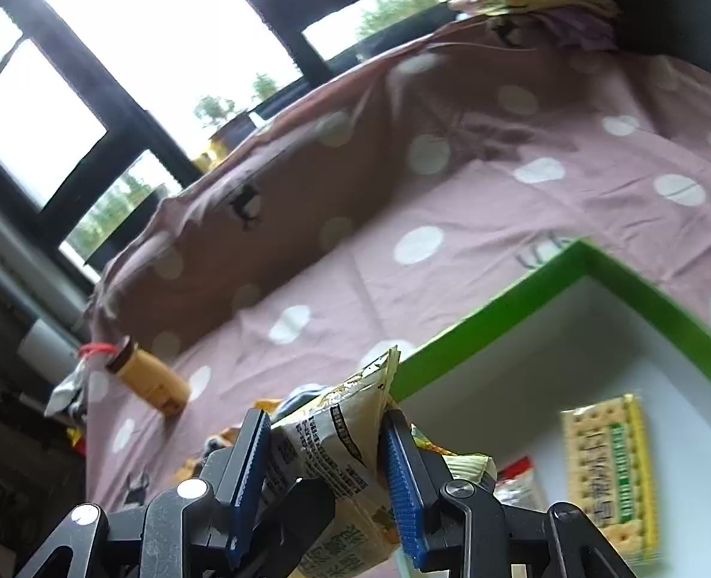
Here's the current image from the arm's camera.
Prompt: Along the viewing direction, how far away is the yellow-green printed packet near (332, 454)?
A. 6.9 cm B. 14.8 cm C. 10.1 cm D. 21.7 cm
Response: C

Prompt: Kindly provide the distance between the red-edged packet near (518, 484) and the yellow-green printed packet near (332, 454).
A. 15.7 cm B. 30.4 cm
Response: A

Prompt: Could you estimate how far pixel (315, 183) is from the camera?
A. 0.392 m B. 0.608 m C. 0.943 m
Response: B

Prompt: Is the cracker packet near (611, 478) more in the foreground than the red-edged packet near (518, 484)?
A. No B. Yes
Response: B

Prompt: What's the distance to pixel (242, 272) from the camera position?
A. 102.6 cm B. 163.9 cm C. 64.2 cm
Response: C

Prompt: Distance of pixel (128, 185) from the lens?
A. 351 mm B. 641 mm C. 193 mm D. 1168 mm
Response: D

